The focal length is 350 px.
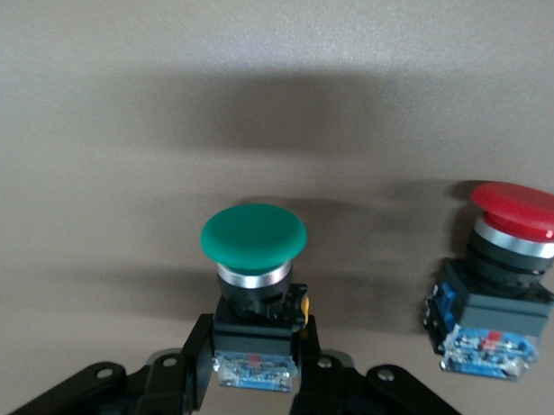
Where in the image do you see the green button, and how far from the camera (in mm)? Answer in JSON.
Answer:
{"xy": [253, 235], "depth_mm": 126}

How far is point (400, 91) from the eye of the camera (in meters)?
0.140

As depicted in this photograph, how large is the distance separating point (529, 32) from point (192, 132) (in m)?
0.138

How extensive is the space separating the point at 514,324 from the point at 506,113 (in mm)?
84

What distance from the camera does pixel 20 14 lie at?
0.146m

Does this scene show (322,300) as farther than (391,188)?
Yes

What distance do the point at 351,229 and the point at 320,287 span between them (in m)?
0.035

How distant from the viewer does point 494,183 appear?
0.142 m

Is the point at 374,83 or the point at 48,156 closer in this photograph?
the point at 374,83

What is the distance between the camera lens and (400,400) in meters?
0.096

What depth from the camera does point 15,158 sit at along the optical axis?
0.550ft

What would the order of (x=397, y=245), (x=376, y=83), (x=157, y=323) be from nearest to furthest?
1. (x=376, y=83)
2. (x=397, y=245)
3. (x=157, y=323)

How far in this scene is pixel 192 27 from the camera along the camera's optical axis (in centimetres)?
14.1

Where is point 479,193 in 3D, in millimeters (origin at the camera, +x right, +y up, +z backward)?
(79, 5, -134)

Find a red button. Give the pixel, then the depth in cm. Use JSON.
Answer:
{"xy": [510, 262], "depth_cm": 13.0}

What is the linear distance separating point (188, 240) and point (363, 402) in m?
0.106

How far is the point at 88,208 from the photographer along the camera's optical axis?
172 millimetres

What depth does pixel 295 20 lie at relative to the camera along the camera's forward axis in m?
0.136

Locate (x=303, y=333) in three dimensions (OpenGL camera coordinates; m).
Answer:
(0.010, -0.050, -0.137)
